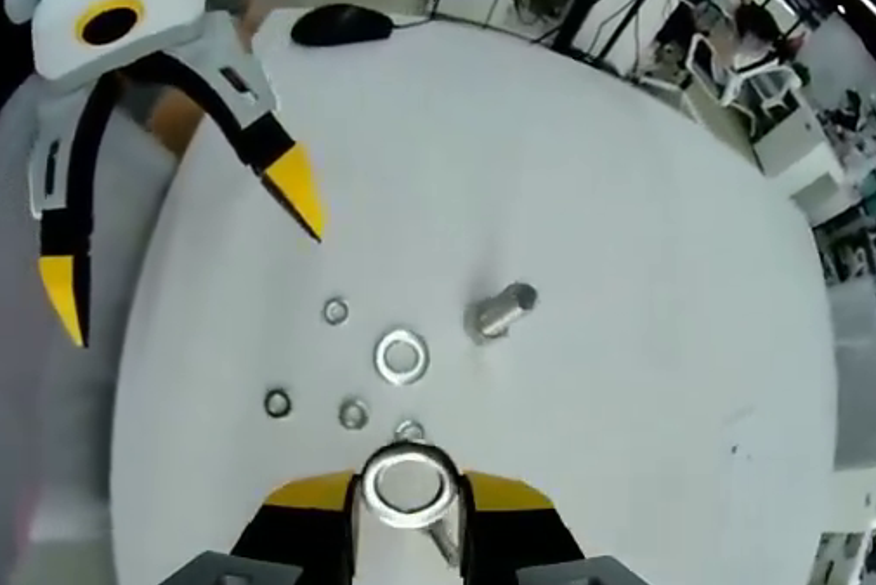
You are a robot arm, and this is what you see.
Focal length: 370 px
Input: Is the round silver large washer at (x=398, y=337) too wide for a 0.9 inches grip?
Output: yes
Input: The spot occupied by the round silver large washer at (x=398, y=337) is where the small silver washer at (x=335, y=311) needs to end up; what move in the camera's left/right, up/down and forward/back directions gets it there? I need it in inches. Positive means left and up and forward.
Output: [-1.6, -0.7, +0.0]
